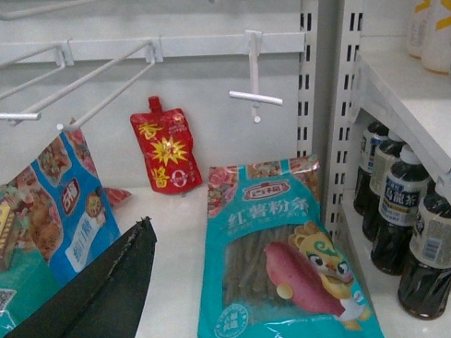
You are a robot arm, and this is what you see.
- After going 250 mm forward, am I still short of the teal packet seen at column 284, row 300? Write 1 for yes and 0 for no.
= 0
